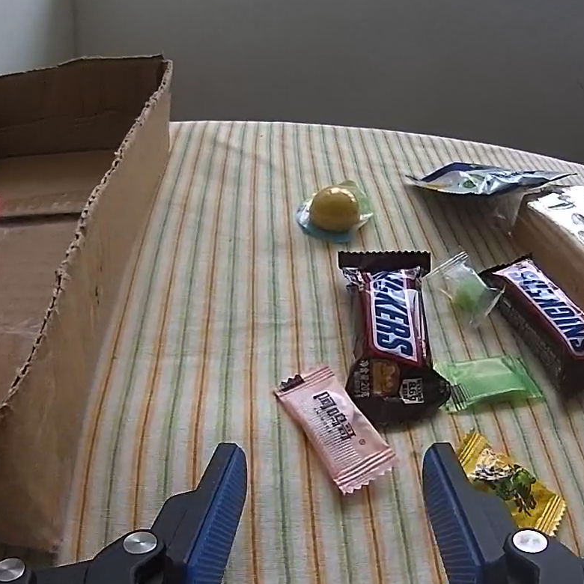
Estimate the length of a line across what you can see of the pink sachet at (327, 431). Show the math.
True span ≈ 2.0 cm
Opposite edges: (310, 443), (359, 410)
Apparent span = √((359 - 310)² + (443 - 410)²) = 59 px
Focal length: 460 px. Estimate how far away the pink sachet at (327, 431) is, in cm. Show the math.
Depth = focal length × true span / apparent span = 460 × 2.0 / 59 = 15.6 cm
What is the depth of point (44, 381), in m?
0.095
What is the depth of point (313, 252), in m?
0.221
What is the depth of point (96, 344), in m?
0.152
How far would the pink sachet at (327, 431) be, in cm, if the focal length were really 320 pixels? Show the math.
Depth = focal length × true span / apparent span = 320 × 2.0 / 59 = 10.8 cm
